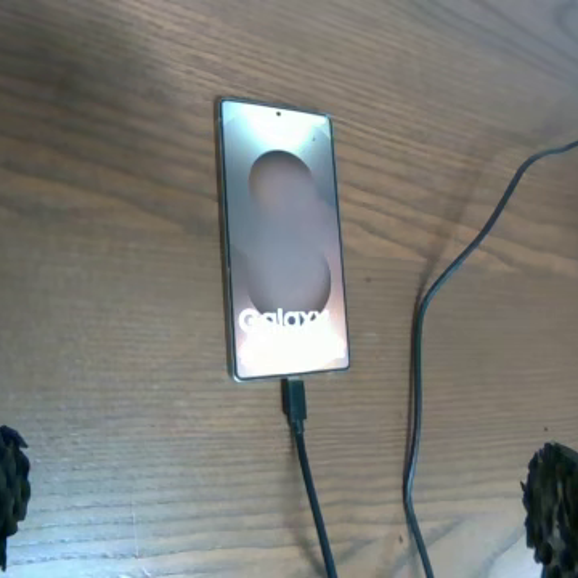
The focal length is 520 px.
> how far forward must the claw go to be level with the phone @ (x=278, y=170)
0.241 m
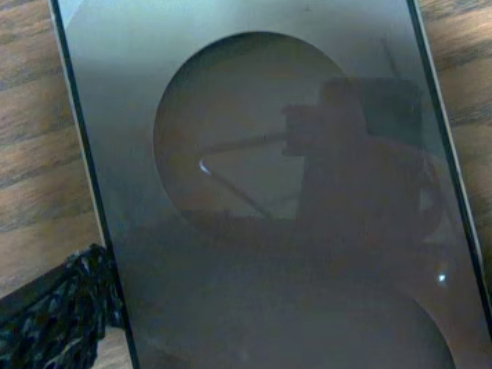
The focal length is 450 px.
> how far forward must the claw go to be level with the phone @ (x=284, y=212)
0.010 m
